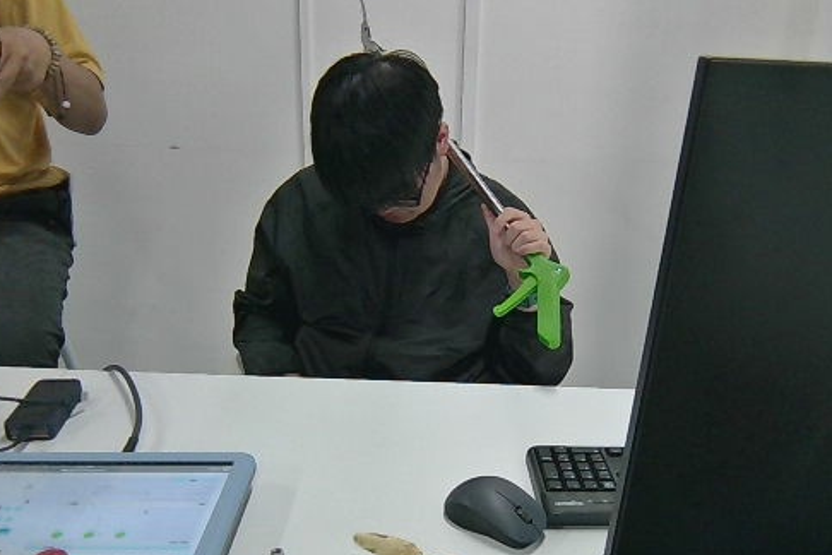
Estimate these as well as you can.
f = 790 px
1. If the keyboard near (576, 480) stays put, which way does the monitor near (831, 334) go to reach it, right or left?
(A) right
(B) left
B
2. To get the monitor onto the mouse, is the required image direction down or up?
(A) up
(B) down
B
3. The mouse stays put; if you carried the monitor there, would you move it right or left across the image?
(A) right
(B) left
B
4. With fingers that open to 4 cm, is the mouse too wide for the gripper to close around it?
(A) Yes
(B) No
A
5. The keyboard near (576, 480) is the goal: which vertical direction on screen gets the monitor there?
(A) down
(B) up
A
